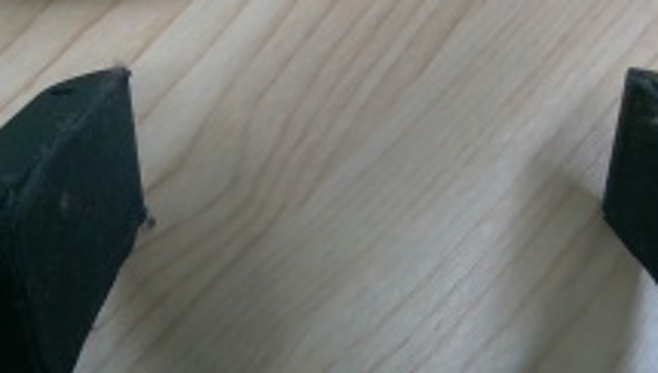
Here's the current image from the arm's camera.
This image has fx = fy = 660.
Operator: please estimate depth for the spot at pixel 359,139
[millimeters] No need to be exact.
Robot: 107 mm
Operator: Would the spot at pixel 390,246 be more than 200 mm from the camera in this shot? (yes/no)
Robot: no
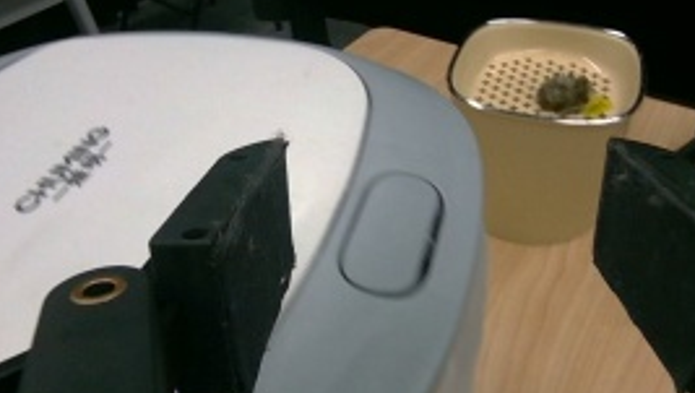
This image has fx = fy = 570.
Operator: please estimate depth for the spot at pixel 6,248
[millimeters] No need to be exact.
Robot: 157 mm
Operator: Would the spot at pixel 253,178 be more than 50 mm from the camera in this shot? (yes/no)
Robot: yes
